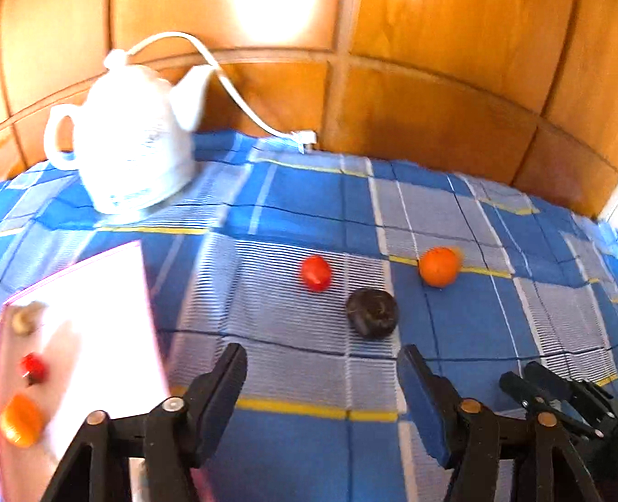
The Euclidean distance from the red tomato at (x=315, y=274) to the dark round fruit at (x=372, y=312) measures 0.056 metres.
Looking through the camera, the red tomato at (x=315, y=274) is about 0.228 metres away.
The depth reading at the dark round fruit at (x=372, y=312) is 0.201 metres.
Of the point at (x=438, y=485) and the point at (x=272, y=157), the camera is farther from the point at (x=272, y=157).
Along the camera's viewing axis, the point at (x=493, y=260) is 0.292 metres out.
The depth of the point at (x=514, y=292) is 0.259 metres.
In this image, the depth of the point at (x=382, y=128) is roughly 0.418 metres.
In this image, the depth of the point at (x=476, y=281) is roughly 0.267 metres.
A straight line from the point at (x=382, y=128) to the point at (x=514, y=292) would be 0.315 metres long.
